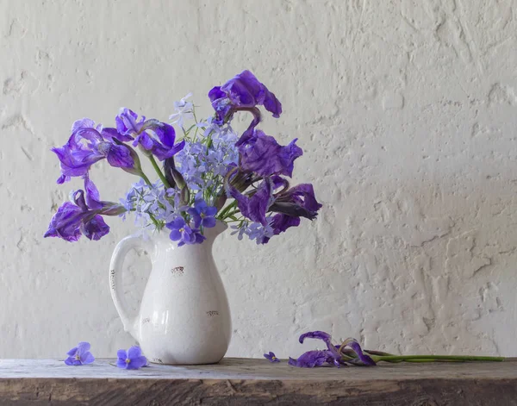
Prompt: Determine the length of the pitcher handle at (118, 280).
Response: 13 centimeters

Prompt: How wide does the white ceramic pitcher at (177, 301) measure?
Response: 17 centimeters

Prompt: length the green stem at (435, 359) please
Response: 18 centimeters

